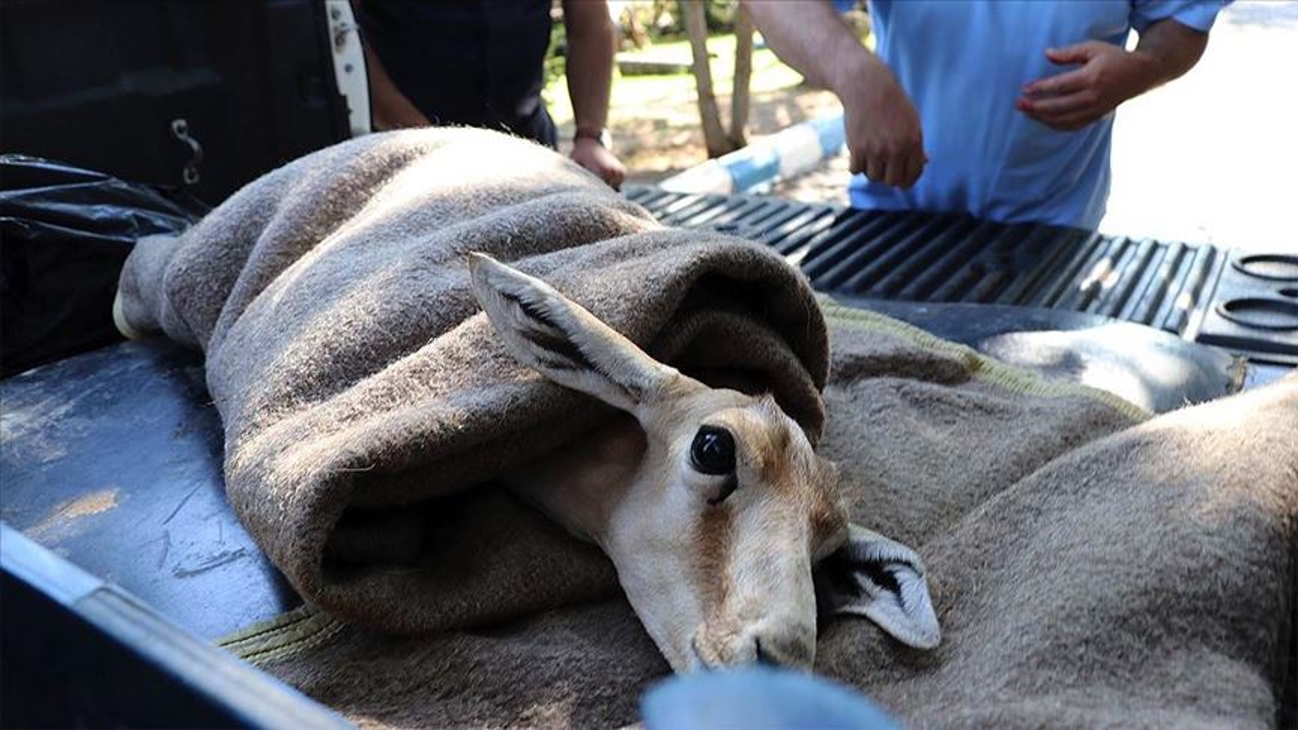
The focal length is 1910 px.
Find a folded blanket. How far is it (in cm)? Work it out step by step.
Pixel: (433, 370)
Edges: (211, 388), (818, 310)
Size in pixels = sqrt((818 - 211)^2 + (388 - 310)^2) = 612 px
True size ≈ 42.0 cm
Depth = focal length * true size / size in pixels = 1910 * 42.0 / 612 = 131.1 cm
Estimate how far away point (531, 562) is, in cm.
123.5
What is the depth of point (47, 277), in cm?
171.4
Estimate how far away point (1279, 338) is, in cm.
163.7
